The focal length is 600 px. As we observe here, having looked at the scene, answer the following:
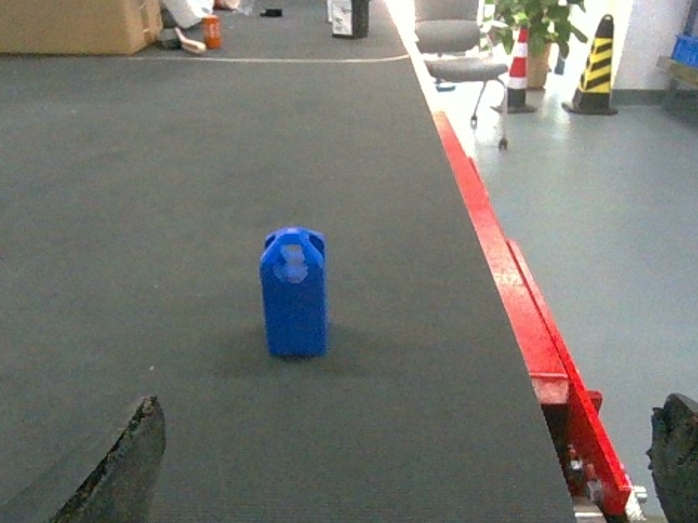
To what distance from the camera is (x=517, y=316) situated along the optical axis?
1.701 feet

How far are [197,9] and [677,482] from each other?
2155mm

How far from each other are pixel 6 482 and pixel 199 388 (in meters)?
0.131

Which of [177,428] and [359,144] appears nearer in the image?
[177,428]

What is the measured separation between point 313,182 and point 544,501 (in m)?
0.539

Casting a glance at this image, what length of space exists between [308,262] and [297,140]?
1.872ft

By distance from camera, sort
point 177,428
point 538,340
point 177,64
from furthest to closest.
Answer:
point 177,64, point 538,340, point 177,428

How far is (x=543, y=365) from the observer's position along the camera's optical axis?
45.8 centimetres

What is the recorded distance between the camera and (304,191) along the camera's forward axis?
769 mm

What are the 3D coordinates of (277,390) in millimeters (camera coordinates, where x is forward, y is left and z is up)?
(428, 52, -94)

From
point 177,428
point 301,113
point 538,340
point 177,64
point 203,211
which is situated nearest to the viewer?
point 177,428

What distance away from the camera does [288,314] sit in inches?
17.38

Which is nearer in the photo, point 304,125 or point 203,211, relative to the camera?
point 203,211

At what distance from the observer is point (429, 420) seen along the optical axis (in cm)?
40.3

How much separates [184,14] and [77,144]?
1.191 m

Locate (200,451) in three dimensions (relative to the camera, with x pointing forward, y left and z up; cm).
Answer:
(37.8, 9.6, -12.3)

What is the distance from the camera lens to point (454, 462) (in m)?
0.370

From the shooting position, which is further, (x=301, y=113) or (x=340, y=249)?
(x=301, y=113)

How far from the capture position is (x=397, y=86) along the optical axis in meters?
1.278

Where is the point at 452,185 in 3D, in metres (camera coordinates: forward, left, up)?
(0.787, -0.136, 0.099)

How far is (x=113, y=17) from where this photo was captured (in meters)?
1.517

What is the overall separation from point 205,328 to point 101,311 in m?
0.100

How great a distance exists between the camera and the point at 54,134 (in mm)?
976
